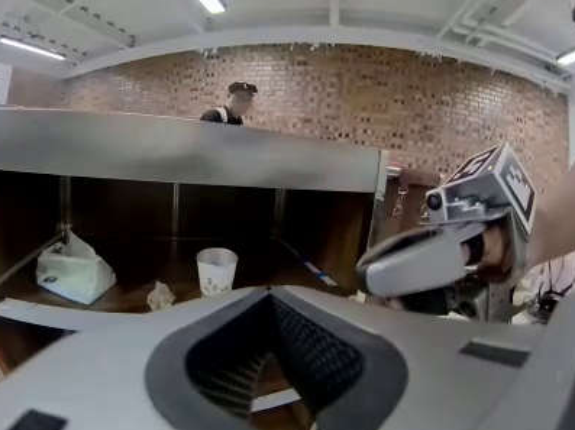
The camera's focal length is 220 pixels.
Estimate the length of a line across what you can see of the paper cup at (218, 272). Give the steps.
Real size ≈ 6.3 cm
Opposite edges: (199, 272), (235, 272)
Apparent size = 235 − 199 = 36 px
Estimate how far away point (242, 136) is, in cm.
27.3
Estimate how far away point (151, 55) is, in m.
2.537
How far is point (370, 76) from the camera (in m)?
2.058
